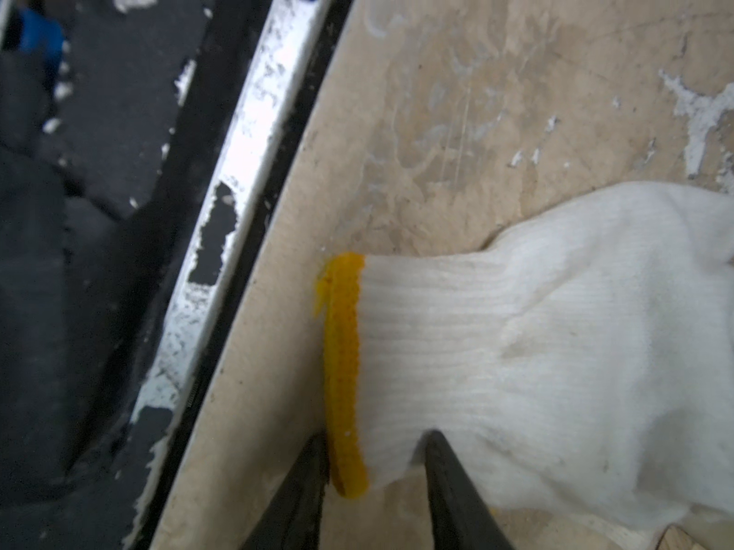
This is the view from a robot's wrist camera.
### Which is nearer in depth, the spot at pixel (604, 307) or the spot at pixel (376, 343)?
the spot at pixel (376, 343)

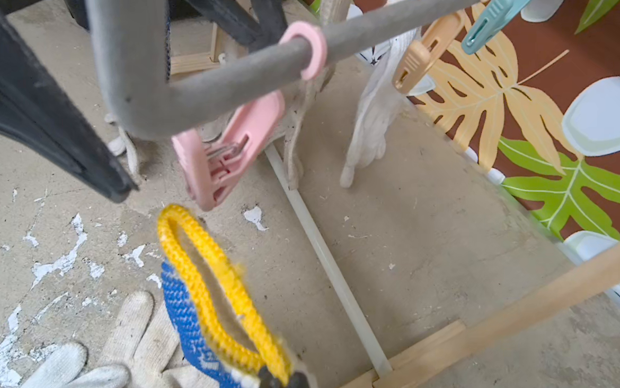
### Which is nearer in depth, the spot at pixel (239, 338) or the spot at pixel (40, 71)?
the spot at pixel (40, 71)

